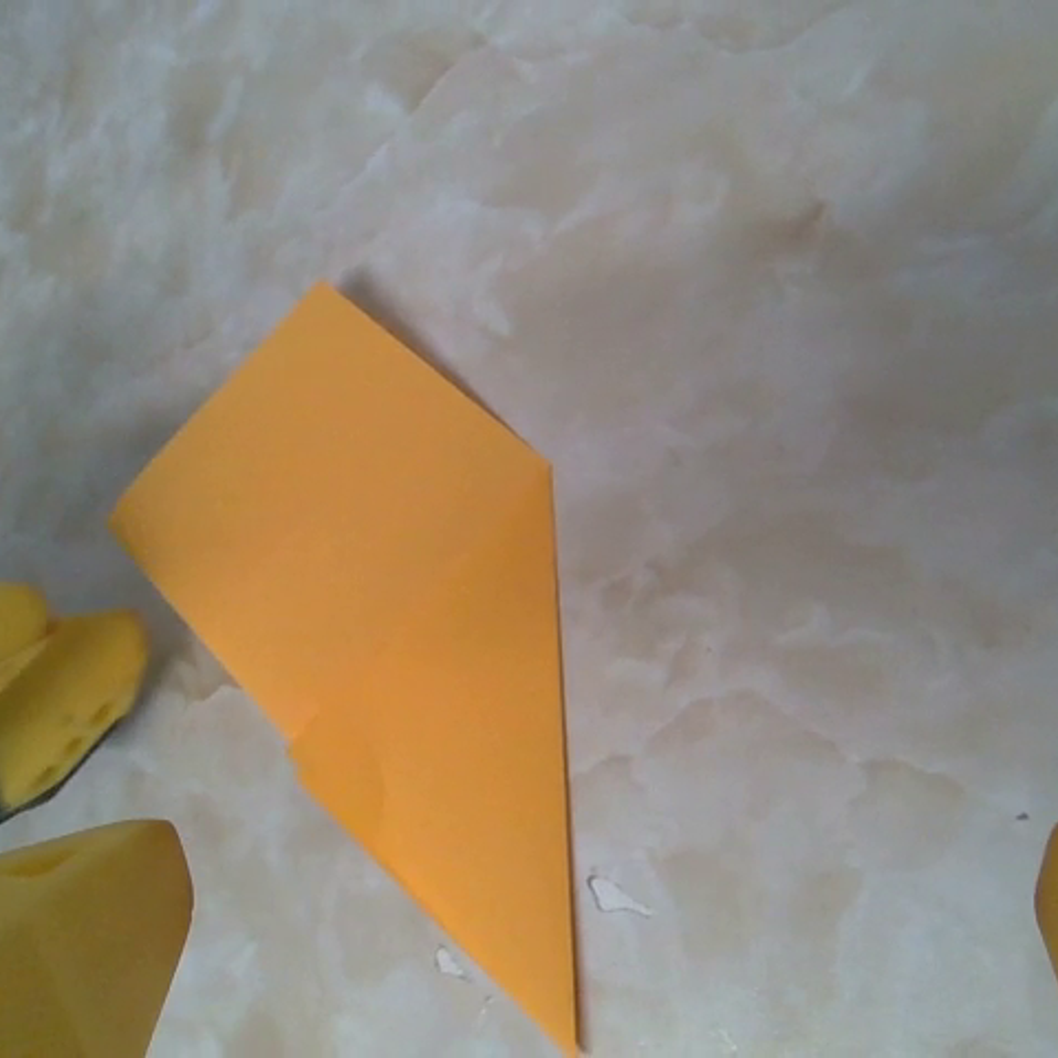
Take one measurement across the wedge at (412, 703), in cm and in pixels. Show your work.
Actual size ≈ 8.3 cm
Edge pixels: (315, 798), (557, 563)
Size in the image = sqrt((557 - 315)^2 + (798 - 563)^2) = 337 px
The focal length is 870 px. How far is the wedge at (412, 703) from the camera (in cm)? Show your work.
Distance from the camera = focal length * actual size / size in the image = 870 * 8.3 / 337 = 21.4 cm
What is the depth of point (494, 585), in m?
0.212
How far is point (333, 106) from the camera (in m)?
0.287
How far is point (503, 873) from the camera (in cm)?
19.9
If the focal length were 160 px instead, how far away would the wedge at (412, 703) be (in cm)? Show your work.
Distance from the camera = focal length * actual size / size in the image = 160 * 8.3 / 337 = 3.9 cm
